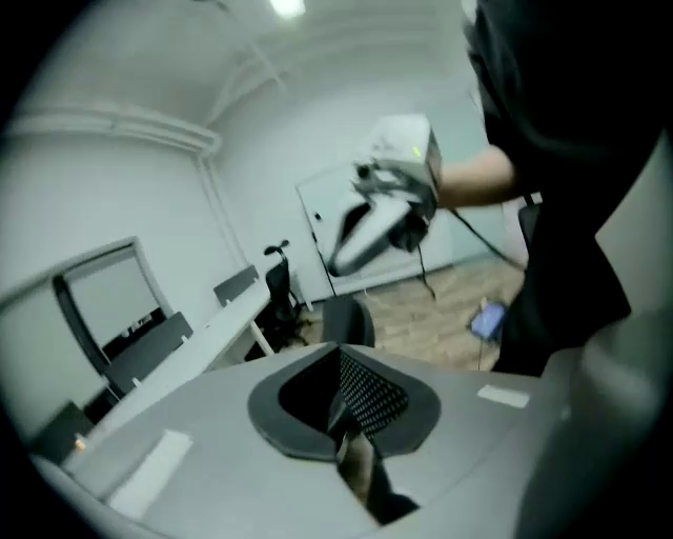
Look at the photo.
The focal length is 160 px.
**Question:** Depth to the surface at 280,199, please.
**Answer:** That's 2.03 m.

**Question:** From this vantage point, how far off is the surface at 218,262?
**Answer:** 1.74 m or so.

**Question:** How far does the surface at 301,322 lie from the point of view of this shot?
**Answer:** Looks like 2.17 m.

**Question:** Determine the distance from the surface at 301,322 to the surface at 218,262.
**Answer:** It's about 1.38 m.

**Question:** How far into the scene is the surface at 212,275, counting from the camera?
**Answer:** Depth: 1.61 m.

**Question:** please estimate depth for the surface at 468,241
**Answer:** 2.07 m from the camera.

